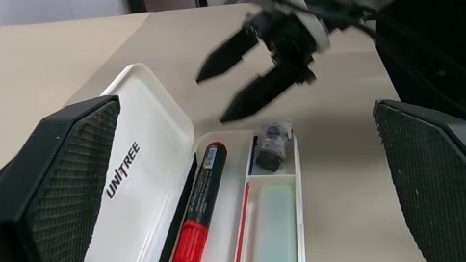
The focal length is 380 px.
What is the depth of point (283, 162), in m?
0.295
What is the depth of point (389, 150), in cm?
9.5
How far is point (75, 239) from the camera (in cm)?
7.3
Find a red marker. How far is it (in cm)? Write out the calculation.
Pixel: (199, 206)
Edge pixels: (188, 208), (211, 214)
Apparent size = sqrt((211 - 188)**2 + (214 - 208)**2) = 24 px
True size ~ 1.6 cm
Depth = focal length * true size / apparent size = 380 * 1.6 / 24 = 25.3 cm
